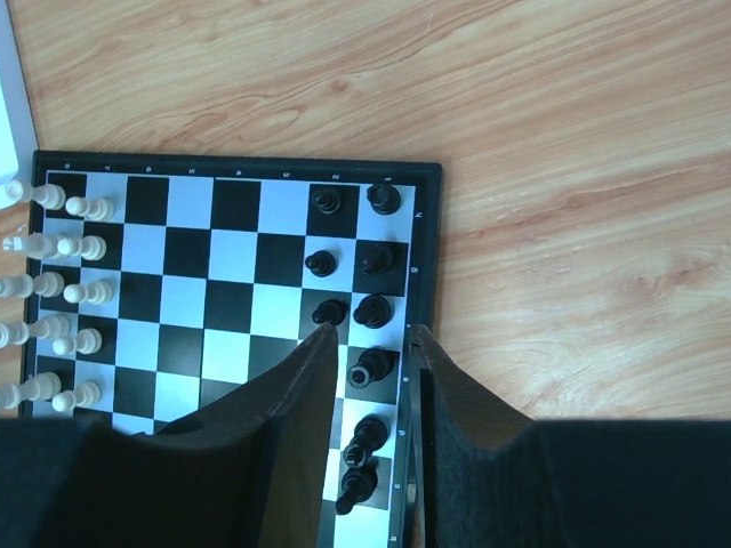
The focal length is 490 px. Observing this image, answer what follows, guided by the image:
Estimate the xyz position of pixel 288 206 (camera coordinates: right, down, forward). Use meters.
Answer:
(-0.046, -0.041, 0.302)

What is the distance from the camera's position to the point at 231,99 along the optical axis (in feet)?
1.077

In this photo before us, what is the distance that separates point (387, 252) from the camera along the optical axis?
28.0 cm

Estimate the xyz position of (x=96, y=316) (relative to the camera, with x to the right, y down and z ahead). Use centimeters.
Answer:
(-18.0, 2.9, 33.7)

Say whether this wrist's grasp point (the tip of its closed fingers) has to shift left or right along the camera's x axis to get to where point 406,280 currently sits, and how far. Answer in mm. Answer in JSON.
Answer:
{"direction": "right", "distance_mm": 22}

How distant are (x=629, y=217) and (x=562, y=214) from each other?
3.6 centimetres

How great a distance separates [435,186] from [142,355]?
21.9 cm

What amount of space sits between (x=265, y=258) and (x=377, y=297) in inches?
2.97

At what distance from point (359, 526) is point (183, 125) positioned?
28.2cm

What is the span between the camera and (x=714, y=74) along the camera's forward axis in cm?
25.5

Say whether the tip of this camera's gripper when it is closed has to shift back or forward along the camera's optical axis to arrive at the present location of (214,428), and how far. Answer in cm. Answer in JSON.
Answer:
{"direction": "back", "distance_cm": 7.7}

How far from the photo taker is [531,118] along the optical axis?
28.0cm

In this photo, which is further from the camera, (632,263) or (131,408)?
(131,408)

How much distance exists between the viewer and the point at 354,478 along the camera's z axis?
0.284m

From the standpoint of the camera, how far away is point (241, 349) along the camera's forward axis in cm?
31.0

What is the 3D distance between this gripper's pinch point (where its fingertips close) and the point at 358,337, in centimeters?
14.3

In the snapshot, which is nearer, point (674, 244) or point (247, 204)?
point (674, 244)

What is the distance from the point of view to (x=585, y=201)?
10.75 inches

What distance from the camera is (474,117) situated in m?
0.288

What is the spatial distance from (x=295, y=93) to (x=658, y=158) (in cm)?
22.1

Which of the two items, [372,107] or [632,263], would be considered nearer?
[632,263]

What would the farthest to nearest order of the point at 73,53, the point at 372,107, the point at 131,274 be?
the point at 73,53
the point at 131,274
the point at 372,107

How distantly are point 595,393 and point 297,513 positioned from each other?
237 millimetres

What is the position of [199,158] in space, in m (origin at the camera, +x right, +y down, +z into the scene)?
(-0.105, -0.074, 0.317)

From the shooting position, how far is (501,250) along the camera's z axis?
0.937 ft

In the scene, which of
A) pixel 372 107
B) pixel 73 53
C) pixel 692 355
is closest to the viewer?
pixel 692 355

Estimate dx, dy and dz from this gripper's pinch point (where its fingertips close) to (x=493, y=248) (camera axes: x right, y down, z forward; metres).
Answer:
(0.074, -0.034, 0.137)
